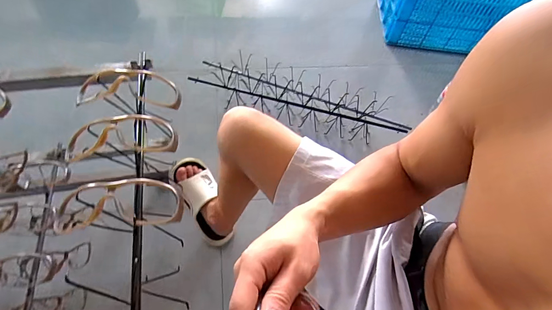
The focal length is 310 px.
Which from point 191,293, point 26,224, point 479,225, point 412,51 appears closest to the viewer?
point 479,225

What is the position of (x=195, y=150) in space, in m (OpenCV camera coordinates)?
(-0.296, -0.017, 1.148)

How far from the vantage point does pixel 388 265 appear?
415 mm

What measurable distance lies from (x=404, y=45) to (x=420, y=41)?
0.220 ft

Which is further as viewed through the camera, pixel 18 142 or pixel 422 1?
pixel 422 1

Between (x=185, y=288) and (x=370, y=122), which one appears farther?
(x=370, y=122)

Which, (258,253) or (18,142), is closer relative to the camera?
(258,253)

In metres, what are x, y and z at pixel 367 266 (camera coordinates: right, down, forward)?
(0.133, 0.162, 0.451)

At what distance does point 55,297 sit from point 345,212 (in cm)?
59.2

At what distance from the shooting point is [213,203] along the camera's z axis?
743 millimetres

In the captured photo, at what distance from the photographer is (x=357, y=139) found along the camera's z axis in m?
1.071

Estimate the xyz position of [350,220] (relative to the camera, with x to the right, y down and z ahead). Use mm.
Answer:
(85, 75, 355)

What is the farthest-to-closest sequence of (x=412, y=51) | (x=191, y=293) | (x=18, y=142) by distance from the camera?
(x=412, y=51) > (x=18, y=142) > (x=191, y=293)

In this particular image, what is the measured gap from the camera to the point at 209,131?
1.158 metres

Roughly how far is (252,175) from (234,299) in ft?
0.861

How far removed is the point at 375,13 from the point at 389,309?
6.205 ft

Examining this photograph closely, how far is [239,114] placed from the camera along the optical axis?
1.613 feet

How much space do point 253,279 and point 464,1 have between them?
1.491 m

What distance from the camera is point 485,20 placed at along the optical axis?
1.347 m

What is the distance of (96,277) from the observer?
64.7 centimetres

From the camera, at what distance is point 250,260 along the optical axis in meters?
0.259

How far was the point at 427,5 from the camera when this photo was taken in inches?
49.77

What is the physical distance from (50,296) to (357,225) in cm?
59.5
